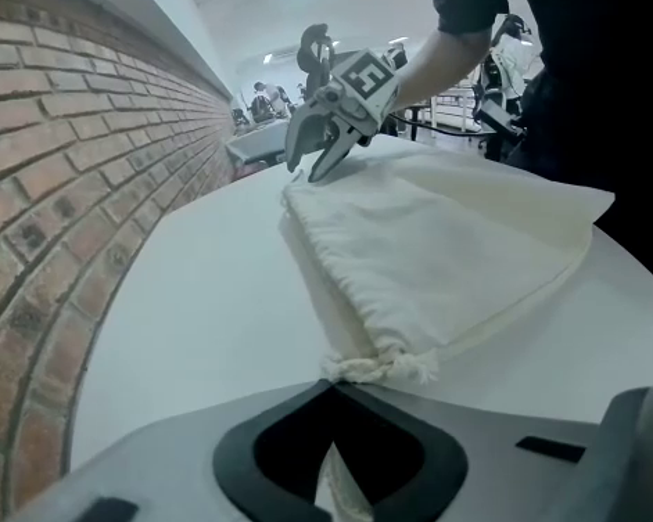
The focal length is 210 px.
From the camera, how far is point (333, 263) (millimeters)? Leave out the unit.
144
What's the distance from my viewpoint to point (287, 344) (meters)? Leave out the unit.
0.133
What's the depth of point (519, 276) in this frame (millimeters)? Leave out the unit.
116
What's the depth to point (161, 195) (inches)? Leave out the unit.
18.9
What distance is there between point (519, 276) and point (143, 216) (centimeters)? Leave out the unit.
61.7
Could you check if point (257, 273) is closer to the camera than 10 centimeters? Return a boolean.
false
